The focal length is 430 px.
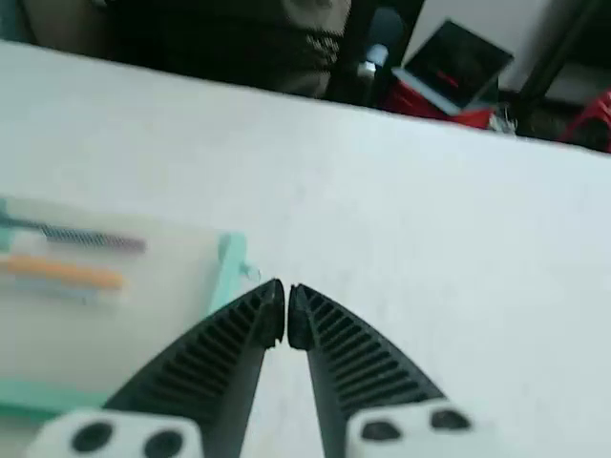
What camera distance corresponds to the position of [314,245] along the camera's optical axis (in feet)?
1.13

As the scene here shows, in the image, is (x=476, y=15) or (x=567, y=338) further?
(x=476, y=15)

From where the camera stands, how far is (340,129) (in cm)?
48.3

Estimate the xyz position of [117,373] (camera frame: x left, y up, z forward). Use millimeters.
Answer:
(110, -81, 242)

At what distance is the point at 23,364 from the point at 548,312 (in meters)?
0.36

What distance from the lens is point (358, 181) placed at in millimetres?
421

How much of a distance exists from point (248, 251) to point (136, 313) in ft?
0.30

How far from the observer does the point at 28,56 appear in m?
0.47

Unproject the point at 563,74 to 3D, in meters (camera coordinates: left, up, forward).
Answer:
(-1.112, 0.689, 1.925)

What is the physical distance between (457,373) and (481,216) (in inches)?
7.27

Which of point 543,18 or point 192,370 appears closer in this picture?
point 192,370

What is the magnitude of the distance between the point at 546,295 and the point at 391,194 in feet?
0.52

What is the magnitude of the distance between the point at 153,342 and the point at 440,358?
0.19m

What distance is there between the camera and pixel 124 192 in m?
0.34

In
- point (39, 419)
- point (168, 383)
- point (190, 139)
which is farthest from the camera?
point (190, 139)

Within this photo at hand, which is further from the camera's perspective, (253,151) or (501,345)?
(253,151)

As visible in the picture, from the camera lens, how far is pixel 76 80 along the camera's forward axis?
45.1 centimetres

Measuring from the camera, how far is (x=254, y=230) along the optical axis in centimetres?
34.4

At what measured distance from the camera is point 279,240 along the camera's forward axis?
0.34m

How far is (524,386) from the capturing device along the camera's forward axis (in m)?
0.29

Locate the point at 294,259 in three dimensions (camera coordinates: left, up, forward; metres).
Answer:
(0.015, -0.023, 0.331)

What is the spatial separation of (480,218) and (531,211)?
0.216 ft

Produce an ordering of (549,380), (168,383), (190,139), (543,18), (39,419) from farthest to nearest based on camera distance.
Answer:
(543,18) → (190,139) → (549,380) → (39,419) → (168,383)
